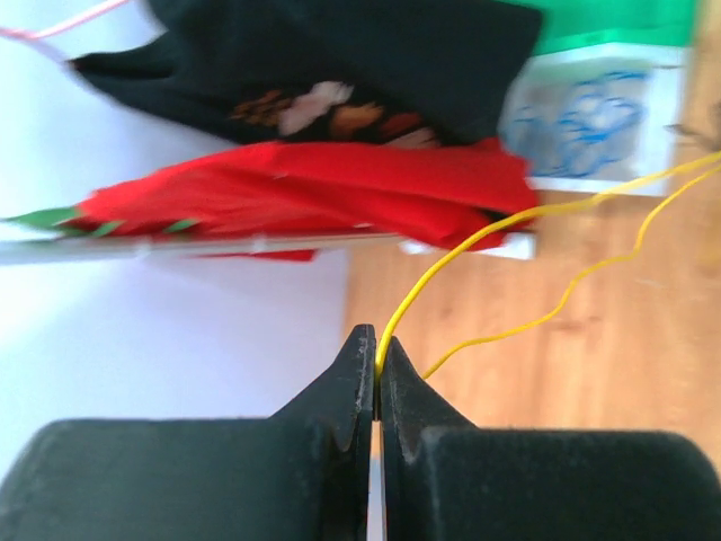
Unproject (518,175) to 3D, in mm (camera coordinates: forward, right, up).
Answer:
(407, 134, 81)

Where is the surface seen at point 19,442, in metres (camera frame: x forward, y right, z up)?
(0.603, -0.417, -0.210)

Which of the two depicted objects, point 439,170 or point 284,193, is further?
point 439,170

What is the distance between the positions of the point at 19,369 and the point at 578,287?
649 mm

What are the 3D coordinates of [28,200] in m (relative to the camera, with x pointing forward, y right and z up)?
(0.563, -0.376, 0.080)

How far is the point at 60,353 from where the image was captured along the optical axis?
24.10 inches

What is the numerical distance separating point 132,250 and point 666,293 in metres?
0.488

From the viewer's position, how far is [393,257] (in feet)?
2.439

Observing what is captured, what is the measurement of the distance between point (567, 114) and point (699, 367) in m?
0.274

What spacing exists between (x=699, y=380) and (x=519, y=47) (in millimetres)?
326

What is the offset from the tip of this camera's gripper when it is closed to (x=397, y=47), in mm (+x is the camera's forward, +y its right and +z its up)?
(164, 18, 164)

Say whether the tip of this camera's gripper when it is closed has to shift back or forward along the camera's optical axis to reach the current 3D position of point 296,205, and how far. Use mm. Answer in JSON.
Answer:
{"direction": "forward", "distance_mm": 197}

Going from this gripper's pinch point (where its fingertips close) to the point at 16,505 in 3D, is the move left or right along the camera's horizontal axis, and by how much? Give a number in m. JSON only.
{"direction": "left", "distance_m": 0.028}

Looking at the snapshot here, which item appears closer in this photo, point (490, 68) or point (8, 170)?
point (490, 68)

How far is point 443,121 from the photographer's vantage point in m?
0.371

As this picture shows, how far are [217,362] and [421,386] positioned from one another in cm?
69.5

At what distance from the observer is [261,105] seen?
0.516 m

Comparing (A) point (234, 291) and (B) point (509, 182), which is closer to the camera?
(B) point (509, 182)

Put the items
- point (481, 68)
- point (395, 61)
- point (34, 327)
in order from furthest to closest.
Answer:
1. point (34, 327)
2. point (481, 68)
3. point (395, 61)

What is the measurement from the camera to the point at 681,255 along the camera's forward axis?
16.60 inches

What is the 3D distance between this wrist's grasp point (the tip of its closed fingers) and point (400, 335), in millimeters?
599

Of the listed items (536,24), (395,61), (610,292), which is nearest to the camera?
(395,61)

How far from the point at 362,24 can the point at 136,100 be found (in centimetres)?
34.3

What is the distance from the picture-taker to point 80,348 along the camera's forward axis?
2.051ft

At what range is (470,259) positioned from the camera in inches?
24.40

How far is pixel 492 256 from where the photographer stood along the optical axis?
592mm

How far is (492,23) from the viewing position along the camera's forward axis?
35.6 centimetres
